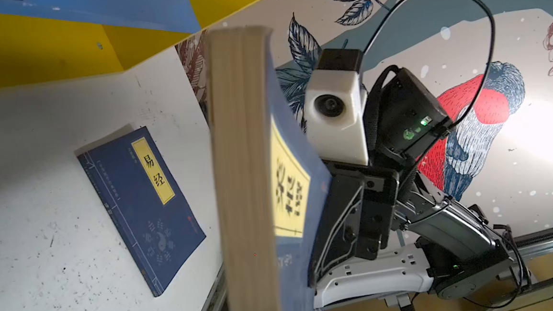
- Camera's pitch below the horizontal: 10°
